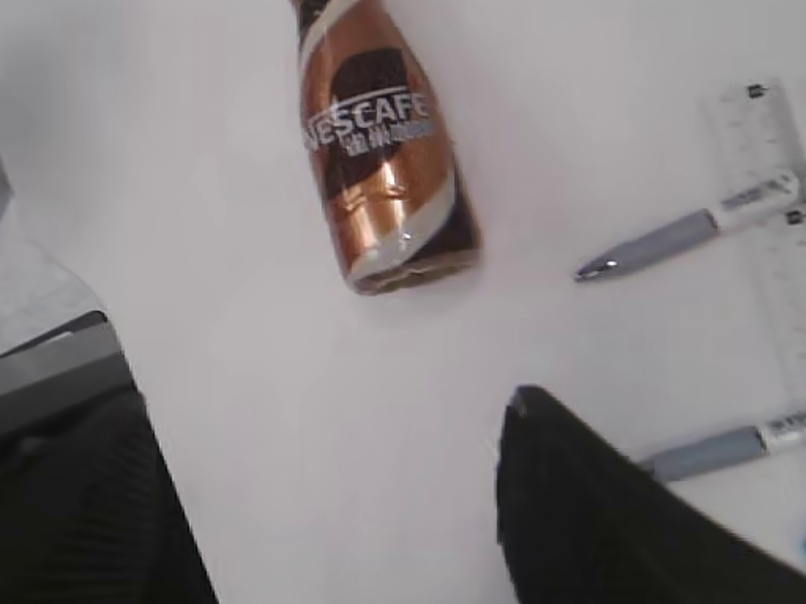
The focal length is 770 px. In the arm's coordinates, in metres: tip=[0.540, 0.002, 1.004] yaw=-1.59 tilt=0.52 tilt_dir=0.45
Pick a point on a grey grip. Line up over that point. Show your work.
Grey grip: pixel (731, 448)
Spot straight below the gripper: (442, 324)
Error right in the image ≈ 0.109 m
Error up in the image ≈ -0.045 m
Image right, in the arm's axes = (cos(yaw), sin(yaw)) = (cos(-1.59), sin(-1.59)) = (-0.019, -1.000)
Image up, in the arm's axes = (-sin(yaw), cos(yaw)) = (1.000, -0.019)
Move = error right × image right + error up × image up = 0.109 × (-0.019, -1.000) + (-0.045) × (1.000, -0.019) = (-0.047, -0.108) m
Target = tip + move = (0.540, 0.002) + (-0.047, -0.108) = (0.493, -0.106) m
Length of the move = √((-0.047)² + (-0.108)²) = 0.118 m
Lined up to begin with (within 0.02 m)? 0.118 ≥ 0.02, so no
